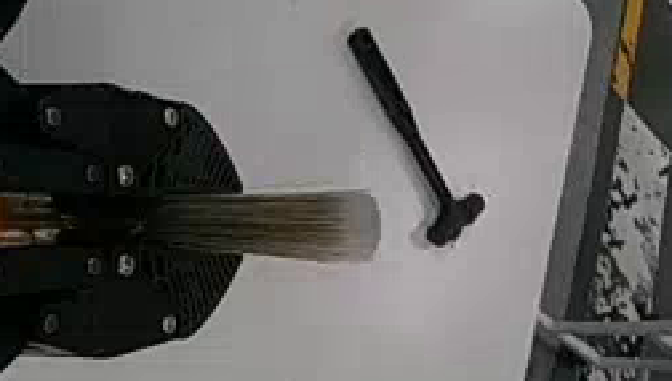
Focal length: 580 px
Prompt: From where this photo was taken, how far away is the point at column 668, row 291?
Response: 218 cm

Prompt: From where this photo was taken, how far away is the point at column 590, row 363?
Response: 181 cm

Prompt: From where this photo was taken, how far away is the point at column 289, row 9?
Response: 50 cm

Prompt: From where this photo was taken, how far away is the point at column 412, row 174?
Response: 53 cm

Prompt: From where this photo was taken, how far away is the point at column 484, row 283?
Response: 56 cm

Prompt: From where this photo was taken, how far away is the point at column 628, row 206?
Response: 211 cm

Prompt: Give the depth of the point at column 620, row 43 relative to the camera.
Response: 231 cm

